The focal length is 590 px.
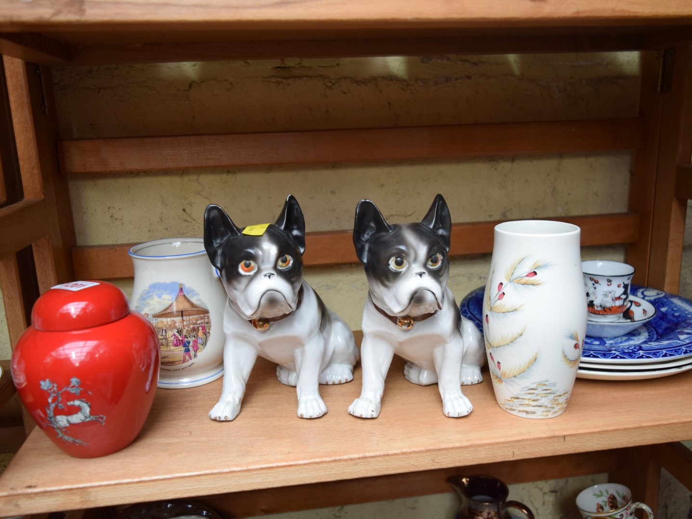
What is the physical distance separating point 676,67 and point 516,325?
584 millimetres

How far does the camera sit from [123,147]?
0.90 metres

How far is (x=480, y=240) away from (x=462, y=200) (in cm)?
8

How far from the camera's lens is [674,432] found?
0.70 metres

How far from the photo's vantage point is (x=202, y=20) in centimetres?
52

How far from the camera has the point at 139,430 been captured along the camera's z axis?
68 centimetres

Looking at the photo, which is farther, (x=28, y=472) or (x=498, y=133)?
(x=498, y=133)

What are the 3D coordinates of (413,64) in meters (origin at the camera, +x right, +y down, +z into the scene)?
(0.11, -0.33, 0.98)

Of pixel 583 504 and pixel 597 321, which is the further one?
pixel 583 504

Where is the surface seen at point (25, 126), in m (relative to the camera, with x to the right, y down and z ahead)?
(-0.44, -0.18, 0.80)

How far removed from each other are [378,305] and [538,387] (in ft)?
0.69

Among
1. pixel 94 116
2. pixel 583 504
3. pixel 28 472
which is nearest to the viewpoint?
pixel 28 472

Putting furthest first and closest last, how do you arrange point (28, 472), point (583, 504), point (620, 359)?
point (583, 504), point (620, 359), point (28, 472)

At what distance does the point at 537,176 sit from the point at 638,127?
0.19 metres

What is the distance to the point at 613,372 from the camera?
768 mm

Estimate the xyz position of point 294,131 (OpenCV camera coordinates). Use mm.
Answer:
(-81, -200, 918)

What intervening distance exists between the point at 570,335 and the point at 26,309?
2.43 feet

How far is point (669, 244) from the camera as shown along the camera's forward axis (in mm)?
1002

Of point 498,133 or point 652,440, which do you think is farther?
point 498,133

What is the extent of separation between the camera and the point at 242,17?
1.73 ft

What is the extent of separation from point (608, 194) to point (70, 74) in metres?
0.95

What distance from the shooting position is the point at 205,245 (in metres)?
0.67

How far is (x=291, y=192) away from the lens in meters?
1.00
